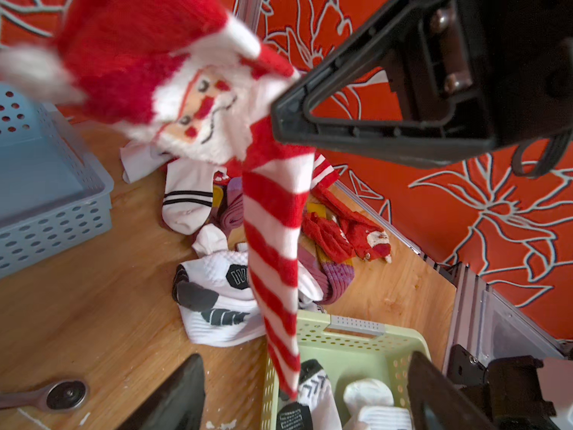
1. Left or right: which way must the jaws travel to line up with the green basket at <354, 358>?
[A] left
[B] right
B
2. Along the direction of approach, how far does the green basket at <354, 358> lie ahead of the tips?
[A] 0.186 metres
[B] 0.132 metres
A
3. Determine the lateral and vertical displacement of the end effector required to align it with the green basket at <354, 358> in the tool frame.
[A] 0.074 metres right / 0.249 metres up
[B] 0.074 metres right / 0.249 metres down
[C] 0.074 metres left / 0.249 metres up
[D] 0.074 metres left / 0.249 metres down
B
